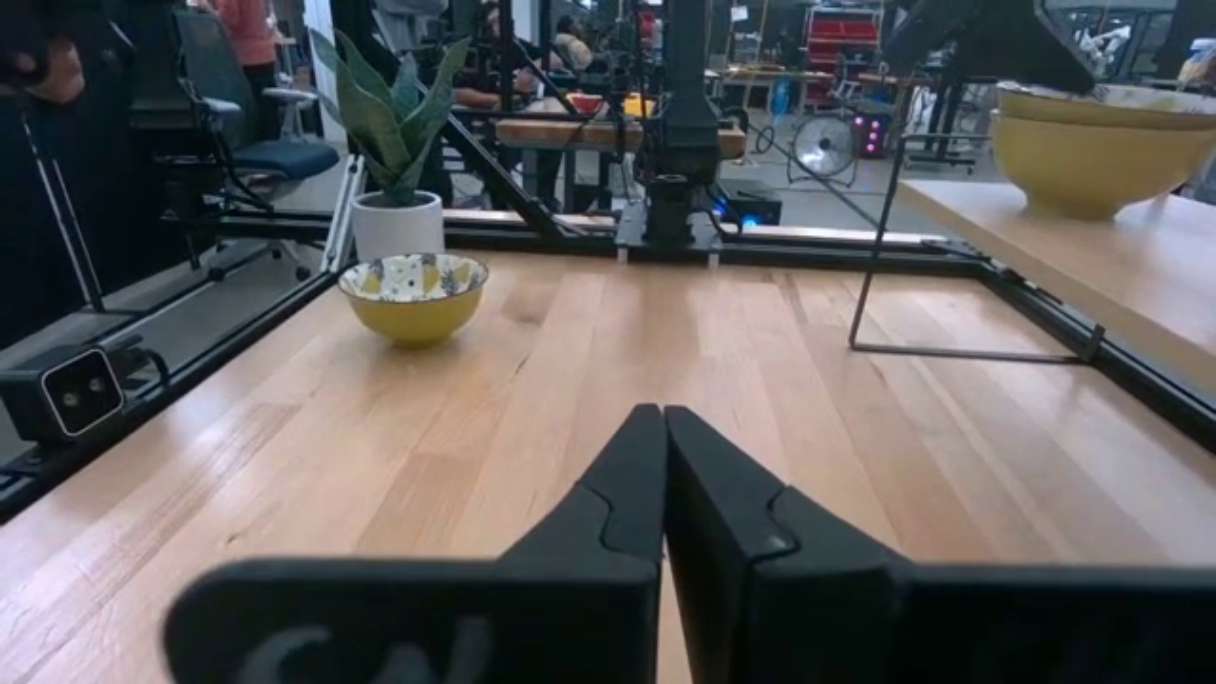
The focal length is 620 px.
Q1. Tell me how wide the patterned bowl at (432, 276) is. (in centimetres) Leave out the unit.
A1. 10.5

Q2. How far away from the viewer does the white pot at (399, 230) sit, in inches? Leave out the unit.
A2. 25.6

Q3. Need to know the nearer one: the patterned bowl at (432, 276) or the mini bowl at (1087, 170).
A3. mini bowl

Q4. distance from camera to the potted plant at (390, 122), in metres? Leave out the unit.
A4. 0.609

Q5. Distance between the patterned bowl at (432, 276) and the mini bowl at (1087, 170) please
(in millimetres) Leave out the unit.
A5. 492

